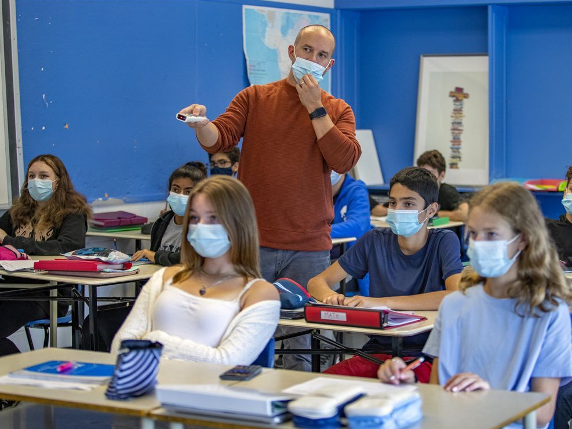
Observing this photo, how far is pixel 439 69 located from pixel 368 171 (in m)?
1.04

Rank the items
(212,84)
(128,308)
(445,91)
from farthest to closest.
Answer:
1. (445,91)
2. (212,84)
3. (128,308)

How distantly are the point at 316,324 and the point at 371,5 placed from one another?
466 centimetres

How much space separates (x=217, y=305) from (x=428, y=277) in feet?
3.45

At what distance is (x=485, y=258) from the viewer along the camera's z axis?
2.08 meters

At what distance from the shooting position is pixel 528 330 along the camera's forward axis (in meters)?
2.08

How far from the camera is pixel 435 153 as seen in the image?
620 cm

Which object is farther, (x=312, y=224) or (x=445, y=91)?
(x=445, y=91)

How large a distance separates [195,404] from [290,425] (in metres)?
0.21

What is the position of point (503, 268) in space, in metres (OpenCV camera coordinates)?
(0.56, 0.14, 2.10)

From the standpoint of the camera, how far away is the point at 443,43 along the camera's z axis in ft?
22.6

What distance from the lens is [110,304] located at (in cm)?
400

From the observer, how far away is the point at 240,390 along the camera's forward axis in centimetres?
174

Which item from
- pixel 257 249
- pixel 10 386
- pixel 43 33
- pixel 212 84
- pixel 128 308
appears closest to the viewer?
pixel 10 386

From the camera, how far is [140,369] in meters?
1.85

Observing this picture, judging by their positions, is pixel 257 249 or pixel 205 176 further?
pixel 205 176

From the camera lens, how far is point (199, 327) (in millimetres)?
2339

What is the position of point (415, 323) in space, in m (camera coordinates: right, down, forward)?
(0.44, 0.37, 2.77)

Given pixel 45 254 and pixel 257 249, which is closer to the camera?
pixel 257 249

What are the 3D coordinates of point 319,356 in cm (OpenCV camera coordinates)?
(14, 59, 340)

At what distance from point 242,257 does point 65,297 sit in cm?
204

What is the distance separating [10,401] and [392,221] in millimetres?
1864

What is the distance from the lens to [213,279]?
2.47 meters
